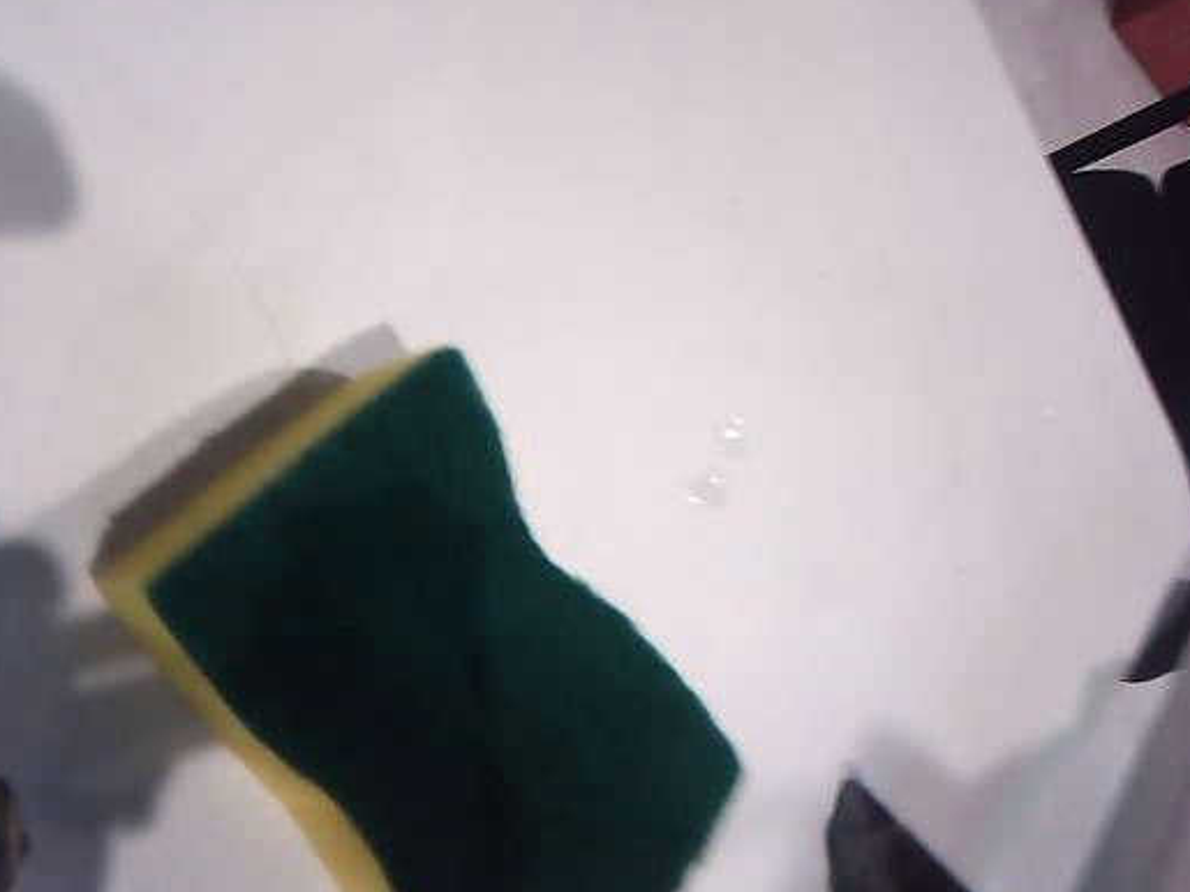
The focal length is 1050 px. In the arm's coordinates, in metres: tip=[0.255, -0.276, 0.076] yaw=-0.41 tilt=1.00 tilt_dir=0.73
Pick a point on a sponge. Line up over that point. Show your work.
Sponge: at (500, 775)
Going straight down, the gripper lands at: (144, 804)
Offset right in the picture ≈ 0.050 m
Offset up in the picture ≈ 0.005 m
Picture right, in the arm's axes = (cos(yaw), sin(yaw)) = (cos(-0.41), sin(-0.41)) = (0.917, -0.399)
Picture up, in the arm's axes = (-sin(yaw), cos(yaw)) = (0.399, 0.917)
Move = offset right × picture right + offset up × picture up = 0.050 × (0.917, -0.399) + 0.005 × (0.399, 0.917) = (0.048, -0.015) m
Target = tip + move = (0.255, -0.276) + (0.048, -0.015) = (0.303, -0.291) m
Length of the move = √(0.048² + (-0.015)²) = 0.050 m
Lined up already (within 0.02 m)? 0.050 ≥ 0.02, so no
